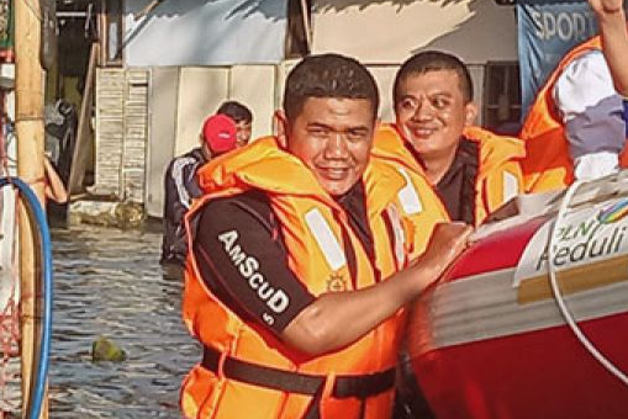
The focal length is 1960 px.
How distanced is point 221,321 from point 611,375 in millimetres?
1277

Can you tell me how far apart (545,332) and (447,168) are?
4.64ft

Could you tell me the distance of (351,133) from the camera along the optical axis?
20.0 ft

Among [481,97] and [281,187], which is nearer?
[281,187]

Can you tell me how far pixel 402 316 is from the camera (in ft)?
21.0

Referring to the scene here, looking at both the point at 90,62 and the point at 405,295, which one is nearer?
the point at 405,295

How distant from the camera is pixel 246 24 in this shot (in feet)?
67.4

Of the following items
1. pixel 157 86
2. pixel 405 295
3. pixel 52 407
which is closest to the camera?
pixel 405 295

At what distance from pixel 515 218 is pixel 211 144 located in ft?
26.9

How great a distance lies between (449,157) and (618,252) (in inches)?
63.0

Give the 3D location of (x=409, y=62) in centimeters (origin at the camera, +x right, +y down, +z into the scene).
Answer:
(33, -52, 688)

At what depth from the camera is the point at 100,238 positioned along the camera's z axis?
19282mm

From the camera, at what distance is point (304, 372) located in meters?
6.13

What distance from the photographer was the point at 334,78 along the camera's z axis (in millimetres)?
6027

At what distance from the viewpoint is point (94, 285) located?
13.6 meters

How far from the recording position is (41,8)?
6873 mm

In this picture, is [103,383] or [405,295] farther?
[103,383]

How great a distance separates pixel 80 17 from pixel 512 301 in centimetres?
2337

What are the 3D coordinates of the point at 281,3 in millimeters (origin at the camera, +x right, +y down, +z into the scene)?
(-325, -2098, 19931)

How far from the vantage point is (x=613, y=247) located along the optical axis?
547 cm

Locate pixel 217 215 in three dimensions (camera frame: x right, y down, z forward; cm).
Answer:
(-30, 2, 607)

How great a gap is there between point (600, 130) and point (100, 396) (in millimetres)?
2630

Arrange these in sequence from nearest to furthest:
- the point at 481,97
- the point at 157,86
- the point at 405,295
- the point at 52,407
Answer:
the point at 405,295
the point at 52,407
the point at 481,97
the point at 157,86
